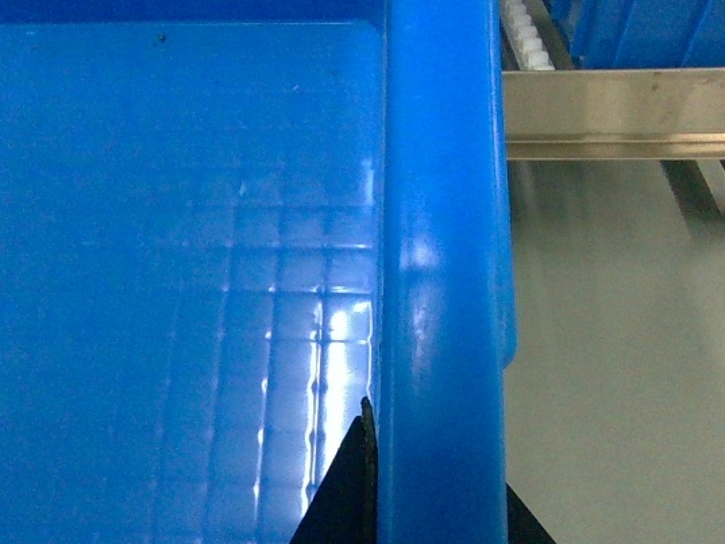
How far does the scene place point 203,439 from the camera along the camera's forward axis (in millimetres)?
222

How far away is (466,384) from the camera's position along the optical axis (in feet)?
0.226

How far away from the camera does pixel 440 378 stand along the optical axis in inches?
2.73

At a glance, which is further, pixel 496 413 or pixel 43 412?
pixel 43 412

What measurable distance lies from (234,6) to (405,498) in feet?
0.925

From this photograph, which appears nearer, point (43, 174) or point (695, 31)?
point (43, 174)

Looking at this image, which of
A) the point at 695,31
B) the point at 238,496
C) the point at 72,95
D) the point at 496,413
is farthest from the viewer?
the point at 695,31

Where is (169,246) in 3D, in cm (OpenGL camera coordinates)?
(-8.9, 1.2, -24.9)

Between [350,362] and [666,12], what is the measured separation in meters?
0.488

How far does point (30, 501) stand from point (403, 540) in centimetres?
21.6

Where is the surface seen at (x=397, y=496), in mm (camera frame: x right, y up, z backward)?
(4, -28, -65)

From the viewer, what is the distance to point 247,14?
0.287 m

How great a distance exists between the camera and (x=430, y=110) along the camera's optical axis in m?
0.080

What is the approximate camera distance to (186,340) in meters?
0.235

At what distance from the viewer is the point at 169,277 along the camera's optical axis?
0.800ft

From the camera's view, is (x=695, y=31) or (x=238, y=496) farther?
(x=695, y=31)

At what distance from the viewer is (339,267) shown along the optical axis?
25.1 cm

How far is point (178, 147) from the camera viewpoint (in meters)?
0.268

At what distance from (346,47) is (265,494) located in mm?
218

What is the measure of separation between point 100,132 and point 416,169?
9.73 inches

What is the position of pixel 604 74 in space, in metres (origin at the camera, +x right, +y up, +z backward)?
(0.242, 0.197, -0.559)

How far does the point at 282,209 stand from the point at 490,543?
21.1 centimetres

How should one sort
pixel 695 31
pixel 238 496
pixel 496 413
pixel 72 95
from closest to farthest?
pixel 496 413 < pixel 238 496 < pixel 72 95 < pixel 695 31
